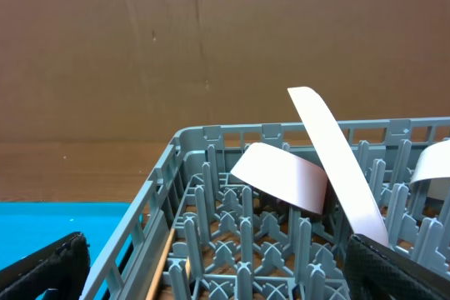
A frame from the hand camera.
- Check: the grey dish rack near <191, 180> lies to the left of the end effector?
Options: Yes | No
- Yes
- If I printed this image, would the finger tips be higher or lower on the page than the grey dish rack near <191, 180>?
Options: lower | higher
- lower
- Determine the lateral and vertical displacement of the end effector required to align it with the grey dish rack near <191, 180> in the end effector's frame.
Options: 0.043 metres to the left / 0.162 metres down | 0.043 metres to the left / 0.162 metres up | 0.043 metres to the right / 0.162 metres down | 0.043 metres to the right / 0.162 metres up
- 0.043 metres to the left / 0.162 metres down
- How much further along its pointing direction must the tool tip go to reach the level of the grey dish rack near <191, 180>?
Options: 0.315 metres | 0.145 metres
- 0.315 metres
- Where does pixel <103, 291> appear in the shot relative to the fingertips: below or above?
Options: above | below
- below
